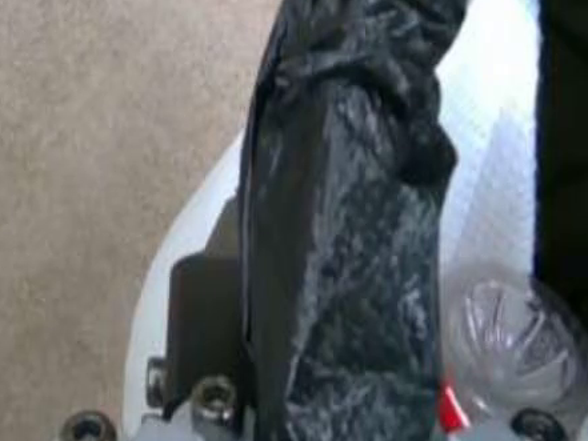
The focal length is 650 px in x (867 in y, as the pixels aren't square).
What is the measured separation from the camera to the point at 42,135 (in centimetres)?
50.3

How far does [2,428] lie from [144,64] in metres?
0.28

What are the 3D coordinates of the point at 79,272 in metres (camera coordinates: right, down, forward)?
(-0.165, 0.030, 0.485)

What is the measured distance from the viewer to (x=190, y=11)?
2.077ft

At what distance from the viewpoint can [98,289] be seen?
19.27 inches

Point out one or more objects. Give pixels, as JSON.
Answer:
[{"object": "clear bottle", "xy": [516, 347]}]

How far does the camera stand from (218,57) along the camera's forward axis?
24.92 inches

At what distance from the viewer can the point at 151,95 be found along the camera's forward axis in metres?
0.57

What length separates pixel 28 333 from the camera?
1.472ft

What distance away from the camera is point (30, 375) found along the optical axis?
1.447 ft

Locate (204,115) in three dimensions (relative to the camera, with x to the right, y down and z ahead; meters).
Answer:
(-0.083, -0.073, 0.601)

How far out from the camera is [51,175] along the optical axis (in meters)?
0.50
